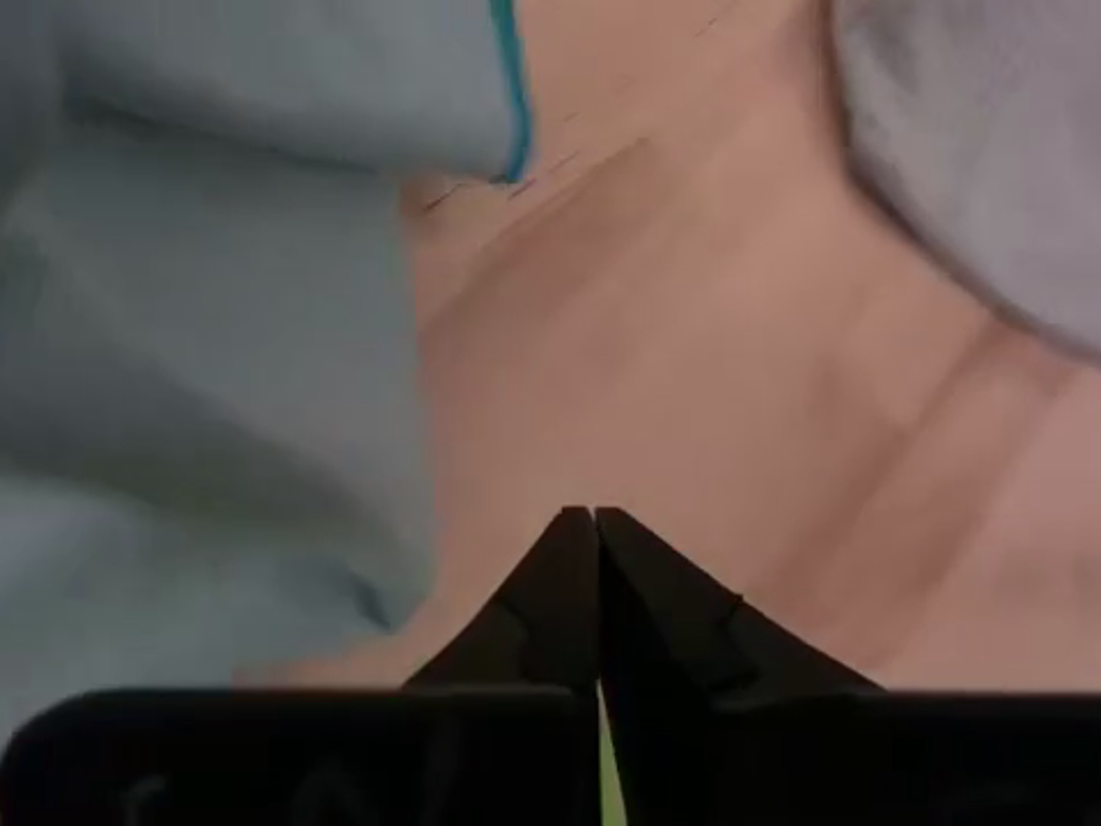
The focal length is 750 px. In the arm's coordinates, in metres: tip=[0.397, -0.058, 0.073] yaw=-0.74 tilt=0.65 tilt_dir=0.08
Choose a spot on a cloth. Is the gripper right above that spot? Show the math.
Cloth: at (1053, 118)
Where the gripper would land: (420, 532)
Gap right in the image: about 0.245 m
Gap up in the image: about 0.155 m
Image right, in the arm's axes = (cos(yaw), sin(yaw)) = (cos(-0.74), sin(-0.74)) = (0.738, -0.674)
Image up, in the arm's axes = (-sin(yaw), cos(yaw)) = (0.674, 0.738)
Move = gap right * image right + gap up * image up = 0.245 * (0.738, -0.674) + 0.155 * (0.674, 0.738) = (0.285, -0.051) m
New position = tip + move = (0.397, -0.058) + (0.285, -0.051) = (0.682, -0.109) m
Length of the move = sqrt(0.285^2 + (-0.051)^2) = 0.290 m
Lined up (within 0.02 m)? 0.290 >= 0.02, so no
